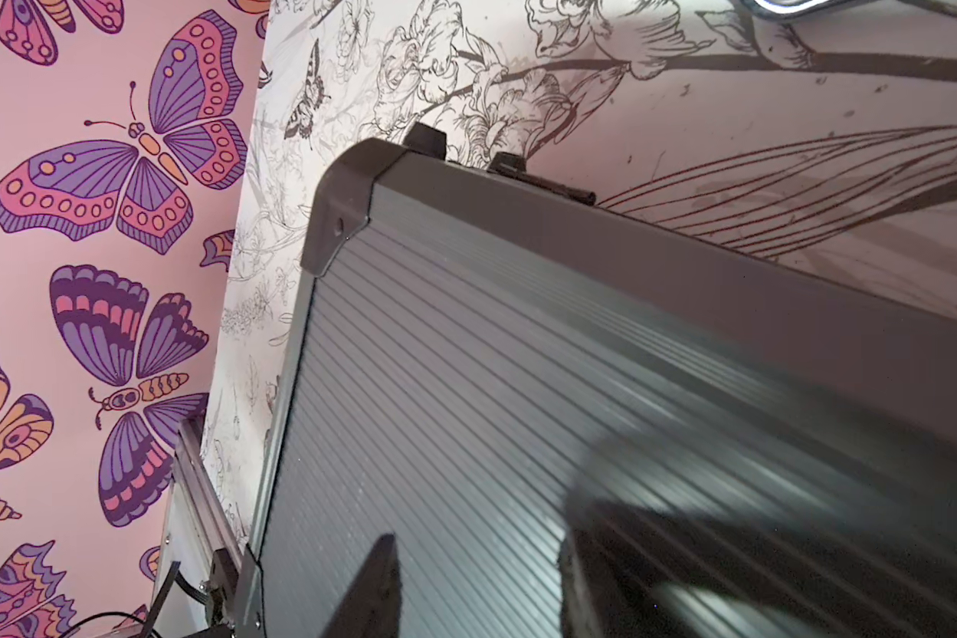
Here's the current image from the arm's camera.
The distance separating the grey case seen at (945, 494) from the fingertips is seven centimetres.
